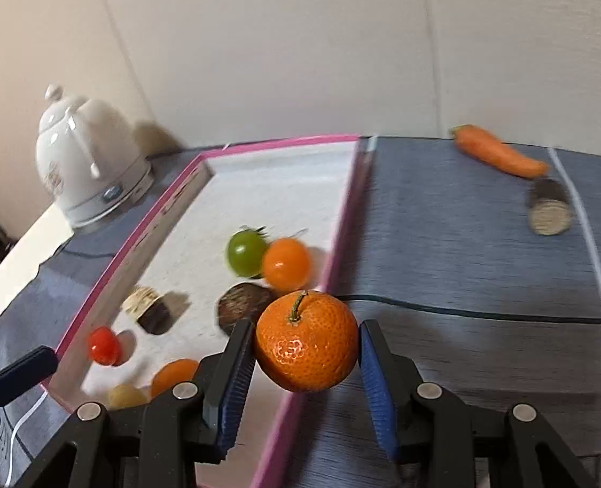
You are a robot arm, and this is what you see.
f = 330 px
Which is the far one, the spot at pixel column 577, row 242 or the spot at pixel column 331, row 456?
It would be the spot at pixel column 577, row 242.
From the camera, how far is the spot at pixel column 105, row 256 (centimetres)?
Maybe 31.1 cm.
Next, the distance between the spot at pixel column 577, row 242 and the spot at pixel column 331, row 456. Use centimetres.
approx 22.3 cm
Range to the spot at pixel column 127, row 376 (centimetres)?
Somewhere near 20.0 cm.
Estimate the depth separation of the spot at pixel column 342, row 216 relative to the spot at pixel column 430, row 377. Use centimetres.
by 6.8 cm
